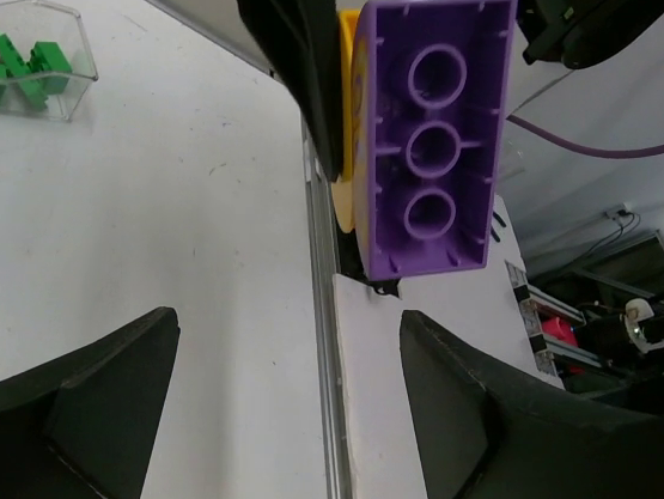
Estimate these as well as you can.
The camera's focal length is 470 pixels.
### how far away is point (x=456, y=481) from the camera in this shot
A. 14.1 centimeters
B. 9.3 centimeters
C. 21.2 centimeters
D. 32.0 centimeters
B.

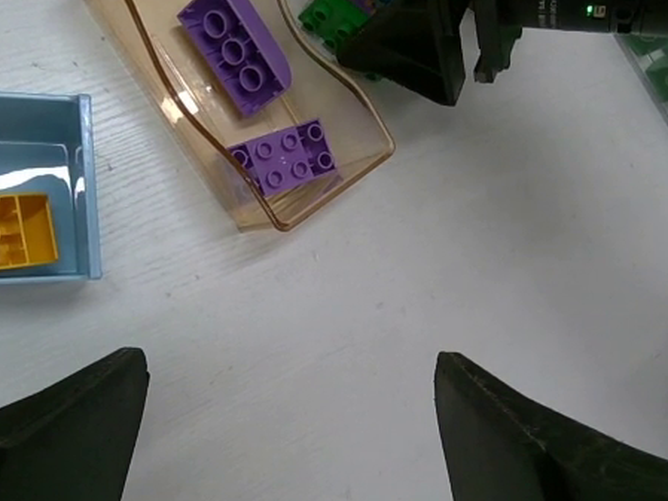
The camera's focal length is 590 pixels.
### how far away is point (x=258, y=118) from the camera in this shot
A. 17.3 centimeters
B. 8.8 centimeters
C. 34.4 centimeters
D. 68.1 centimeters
C.

